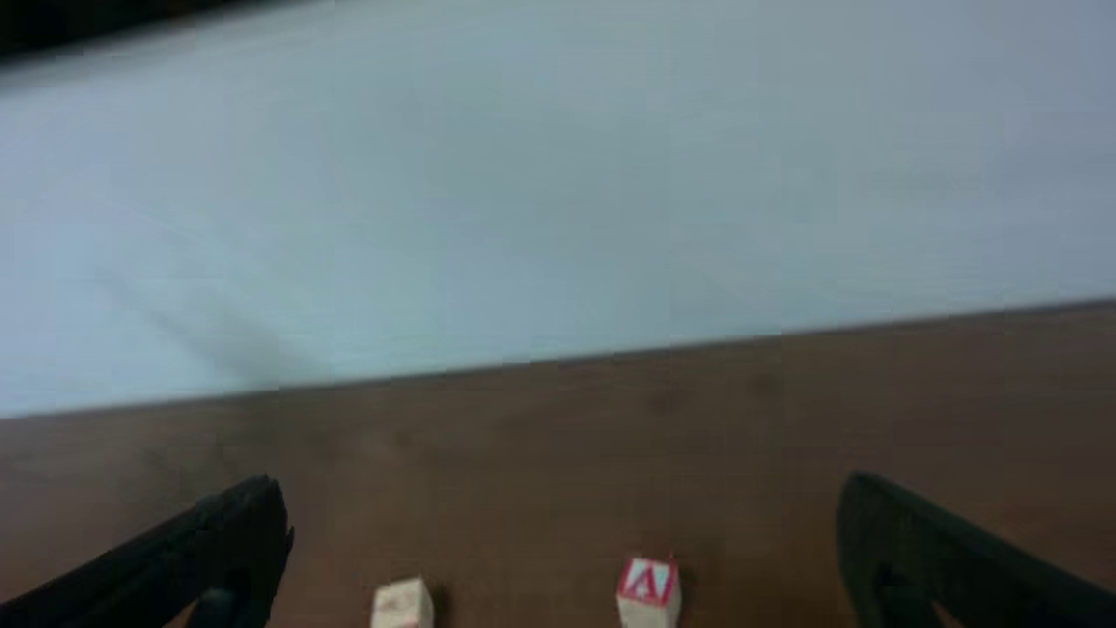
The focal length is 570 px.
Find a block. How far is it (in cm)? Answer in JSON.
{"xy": [649, 592], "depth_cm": 30.9}
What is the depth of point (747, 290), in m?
0.506
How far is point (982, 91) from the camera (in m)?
0.404
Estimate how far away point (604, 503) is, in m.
0.406
